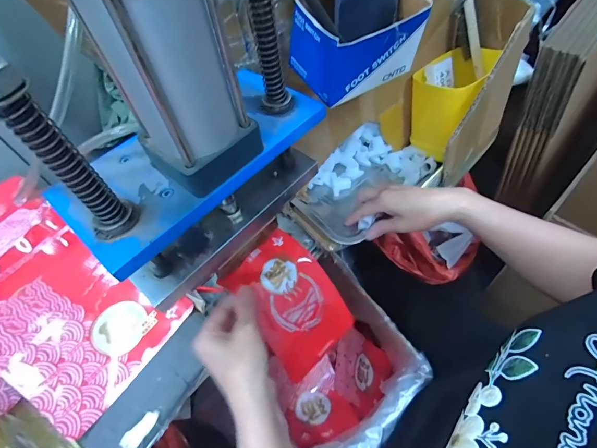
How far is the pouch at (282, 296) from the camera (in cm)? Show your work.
Opposite edges: (252, 252), (327, 352)
True size: about 15.5 cm
Size in the image = sqrt((327 - 252)^2 + (352 - 252)^2) = 125 px
Focal length: about 320 px
Depth = focal length * true size / size in the image = 320 * 15.5 / 125 = 39.7 cm
